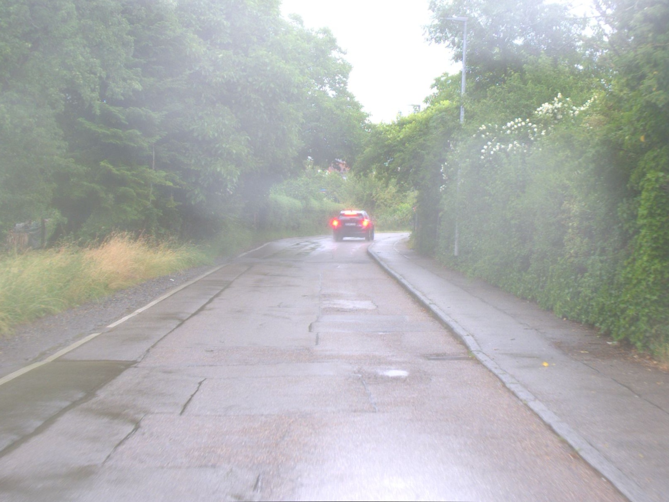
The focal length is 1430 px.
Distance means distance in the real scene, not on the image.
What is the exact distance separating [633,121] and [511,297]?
7369 millimetres

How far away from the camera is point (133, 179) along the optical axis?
126 ft

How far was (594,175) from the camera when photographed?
62.8 feet

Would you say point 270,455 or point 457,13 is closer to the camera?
point 270,455

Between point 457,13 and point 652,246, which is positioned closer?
point 652,246

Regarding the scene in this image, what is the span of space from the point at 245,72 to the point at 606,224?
2419 cm

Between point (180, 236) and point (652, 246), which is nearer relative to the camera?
point (652, 246)

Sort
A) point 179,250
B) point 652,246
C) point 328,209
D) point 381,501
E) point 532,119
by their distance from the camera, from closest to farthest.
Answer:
point 381,501
point 652,246
point 532,119
point 179,250
point 328,209

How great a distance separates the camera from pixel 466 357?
617 inches

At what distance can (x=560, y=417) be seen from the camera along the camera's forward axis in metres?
10.9

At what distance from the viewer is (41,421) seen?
11.0m

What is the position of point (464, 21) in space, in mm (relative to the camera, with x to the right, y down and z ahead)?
(3278, -5716, 35989)

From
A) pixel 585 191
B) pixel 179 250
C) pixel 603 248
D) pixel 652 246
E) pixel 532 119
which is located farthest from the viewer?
pixel 179 250

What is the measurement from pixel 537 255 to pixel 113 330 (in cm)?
856

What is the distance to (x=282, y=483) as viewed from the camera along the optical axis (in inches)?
331

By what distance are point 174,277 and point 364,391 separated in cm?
2013

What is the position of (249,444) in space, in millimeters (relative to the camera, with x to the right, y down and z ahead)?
(-574, 1297, 9697)

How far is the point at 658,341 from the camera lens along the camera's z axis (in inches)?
598

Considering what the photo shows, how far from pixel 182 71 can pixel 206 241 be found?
6472mm

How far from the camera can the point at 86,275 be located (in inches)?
931

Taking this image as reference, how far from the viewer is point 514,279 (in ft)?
88.4

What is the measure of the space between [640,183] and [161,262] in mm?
17748

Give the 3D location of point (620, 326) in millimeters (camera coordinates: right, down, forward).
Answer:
(3372, 877, 16857)
